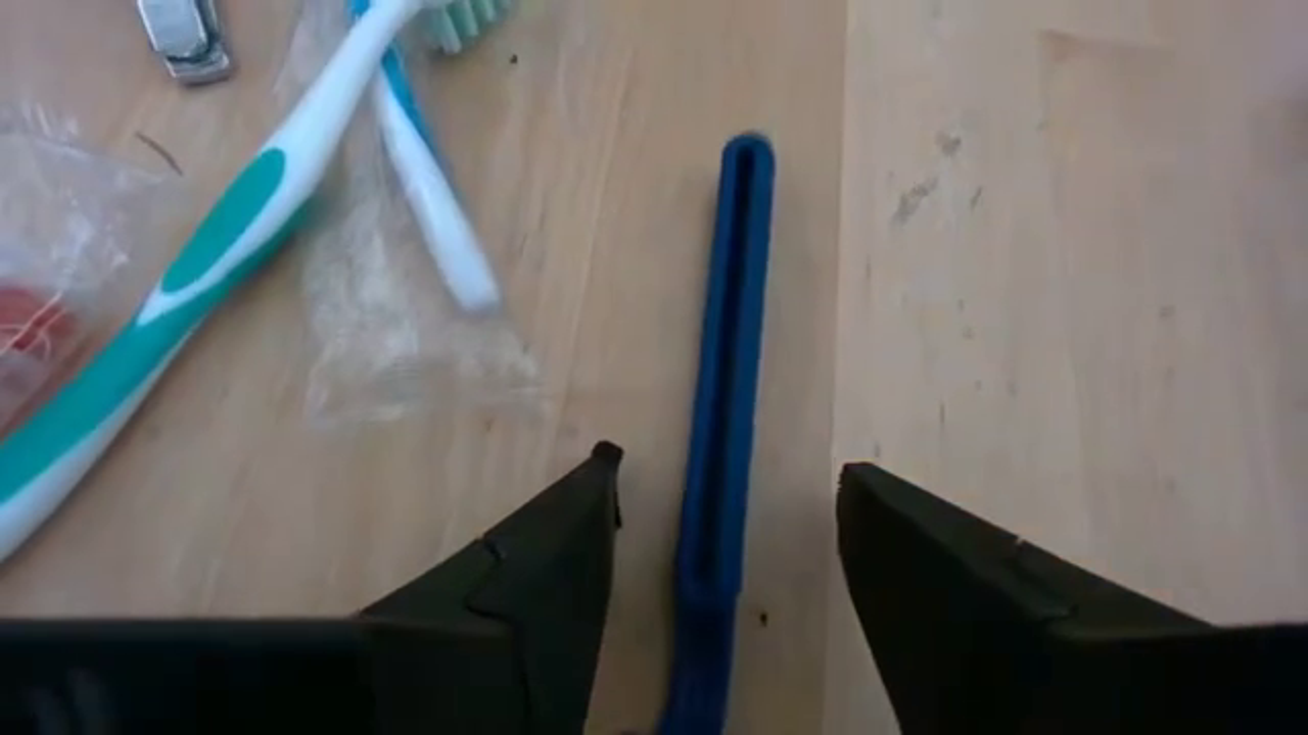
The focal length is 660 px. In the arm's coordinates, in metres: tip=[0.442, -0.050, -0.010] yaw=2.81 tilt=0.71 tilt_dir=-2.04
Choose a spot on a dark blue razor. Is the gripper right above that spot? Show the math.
Dark blue razor: pixel (730, 350)
Spot straight below the gripper: (721, 483)
Error right in the picture ≈ -0.001 m
Error up in the picture ≈ 0.016 m
Picture right, in the arm's axes = (cos(yaw), sin(yaw)) = (cos(2.81), sin(2.81)) = (-0.946, 0.326)
Picture up, in the arm's axes = (-sin(yaw), cos(yaw)) = (-0.326, -0.946)
Move = error right · picture right + error up · picture up = -0.001 · (-0.946, 0.326) + 0.016 · (-0.326, -0.946) = (-0.004, -0.015) m
New position = tip + move = (0.442, -0.050) + (-0.004, -0.015) = (0.438, -0.065) m
Length of the move = √((-0.004)² + (-0.015)²) = 0.016 m
Lined up (within 0.02 m)? 0.016 < 0.02, so yes
